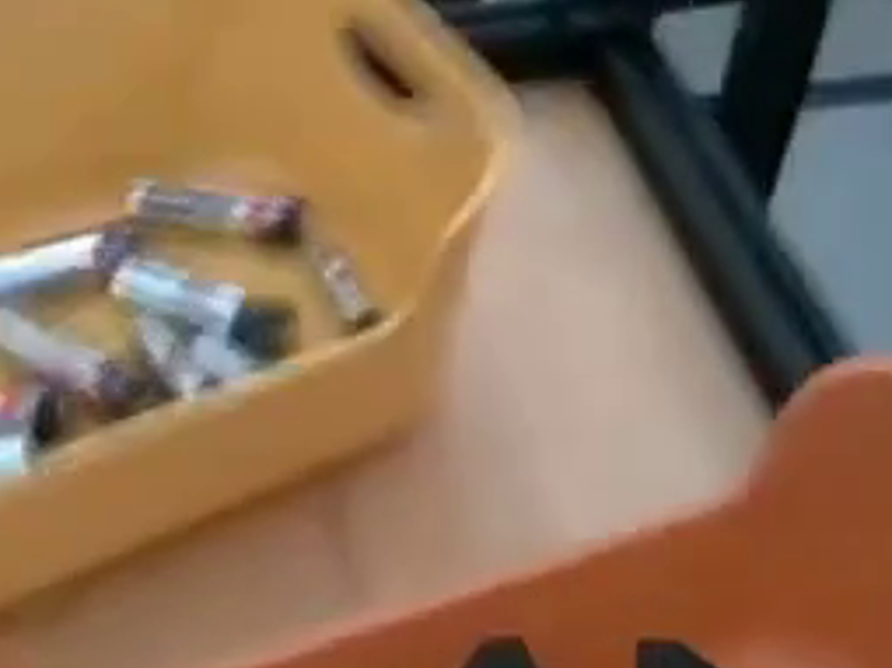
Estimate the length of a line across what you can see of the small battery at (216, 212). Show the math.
Actual span ≈ 4.8 cm
Endpoints: (127, 201), (304, 223)
Span in the image = √((304 - 127)² + (223 - 201)²) = 178 px
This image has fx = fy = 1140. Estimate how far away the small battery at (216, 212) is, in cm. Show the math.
Distance from the camera = focal length · actual span / span in the image = 1140 · 4.8 / 178 = 30.7 cm
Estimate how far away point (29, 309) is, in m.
0.278
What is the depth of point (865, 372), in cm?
19.0
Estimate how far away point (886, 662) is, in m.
0.221
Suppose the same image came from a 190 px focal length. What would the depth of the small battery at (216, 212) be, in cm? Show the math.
Distance from the camera = focal length · actual span / span in the image = 190 · 4.8 / 178 = 5.1 cm
